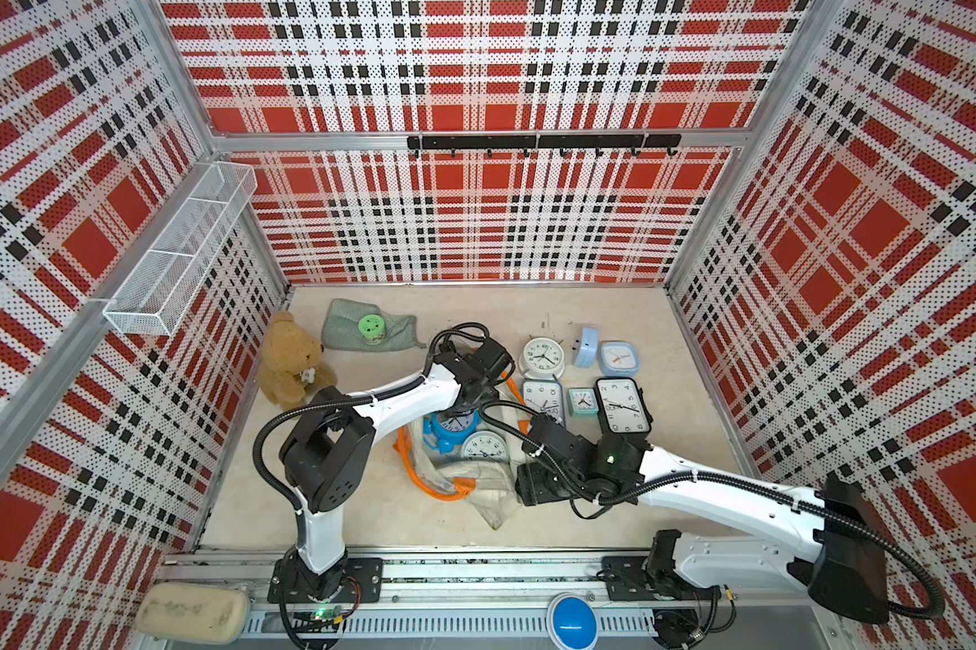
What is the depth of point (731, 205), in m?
1.009
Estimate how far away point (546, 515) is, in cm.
82.8
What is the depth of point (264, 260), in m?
1.143
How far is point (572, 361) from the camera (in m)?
1.034
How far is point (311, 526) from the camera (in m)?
0.551
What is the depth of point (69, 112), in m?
0.601
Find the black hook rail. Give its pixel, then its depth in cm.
(636, 142), 90.5 cm
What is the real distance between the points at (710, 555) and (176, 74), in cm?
122.8
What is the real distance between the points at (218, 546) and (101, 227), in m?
0.615
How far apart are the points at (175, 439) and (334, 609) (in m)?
0.446
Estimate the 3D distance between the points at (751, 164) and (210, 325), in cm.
127.2
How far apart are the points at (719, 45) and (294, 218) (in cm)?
101.6
